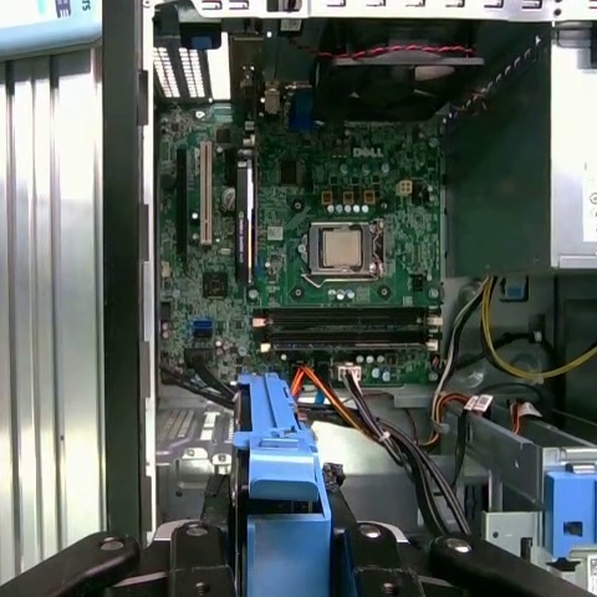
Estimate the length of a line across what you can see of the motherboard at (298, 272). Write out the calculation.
Real size ~ 20.4 cm
Edge pixels: (296, 365), (302, 128)
Size in the image = sqrt((302 - 296)**2 + (365 - 128)**2) = 237 px
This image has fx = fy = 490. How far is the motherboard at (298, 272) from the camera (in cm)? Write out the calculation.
Depth = focal length * real size / size in the image = 490 * 20.4 / 237 = 42.2 cm
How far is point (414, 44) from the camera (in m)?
0.281
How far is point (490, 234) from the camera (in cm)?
35.8
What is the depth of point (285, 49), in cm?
32.0
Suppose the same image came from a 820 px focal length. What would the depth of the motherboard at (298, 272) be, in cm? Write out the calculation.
Depth = focal length * real size / size in the image = 820 * 20.4 / 237 = 70.6 cm
